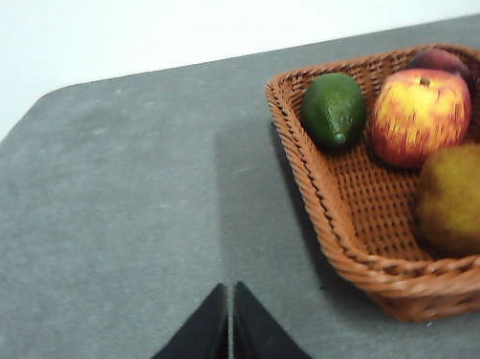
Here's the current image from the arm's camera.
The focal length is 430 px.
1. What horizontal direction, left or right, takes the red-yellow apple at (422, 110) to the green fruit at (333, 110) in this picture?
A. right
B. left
B
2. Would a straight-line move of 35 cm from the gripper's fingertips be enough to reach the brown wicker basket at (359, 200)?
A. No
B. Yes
B
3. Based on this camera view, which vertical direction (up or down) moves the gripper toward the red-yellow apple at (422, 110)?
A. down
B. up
B
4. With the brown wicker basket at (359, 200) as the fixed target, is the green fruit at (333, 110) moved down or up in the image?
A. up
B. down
B
